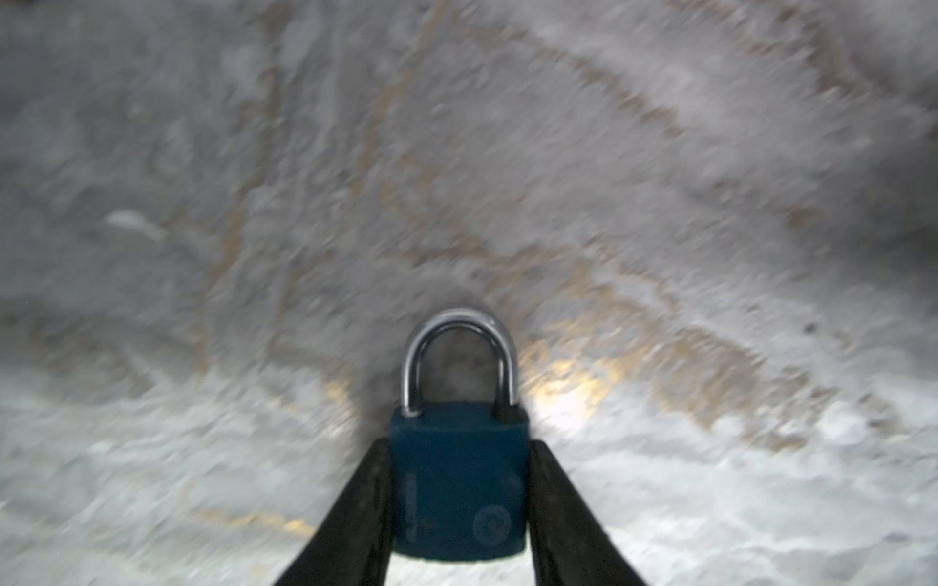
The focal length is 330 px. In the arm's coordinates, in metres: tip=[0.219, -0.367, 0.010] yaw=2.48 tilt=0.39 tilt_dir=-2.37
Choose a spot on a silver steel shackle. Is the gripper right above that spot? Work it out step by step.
Silver steel shackle: at (412, 369)
Going straight down, the gripper lands at: (458, 464)
Gap right in the image ≈ -0.012 m
Gap up in the image ≈ 0.026 m
Image right, in the arm's axes = (cos(yaw), sin(yaw)) = (cos(2.48), sin(2.48)) = (-0.789, 0.614)
Image up, in the arm's axes = (-sin(yaw), cos(yaw)) = (-0.614, -0.789)
Move = gap right * image right + gap up * image up = -0.012 * (-0.789, 0.614) + 0.026 * (-0.614, -0.789) = (-0.006, -0.028) m
Target = tip + move = (0.219, -0.367) + (-0.006, -0.028) = (0.213, -0.395) m
Length of the move = sqrt((-0.006)^2 + (-0.028)^2) = 0.029 m
Lined up (within 0.02 m)? 0.029 >= 0.02, so no
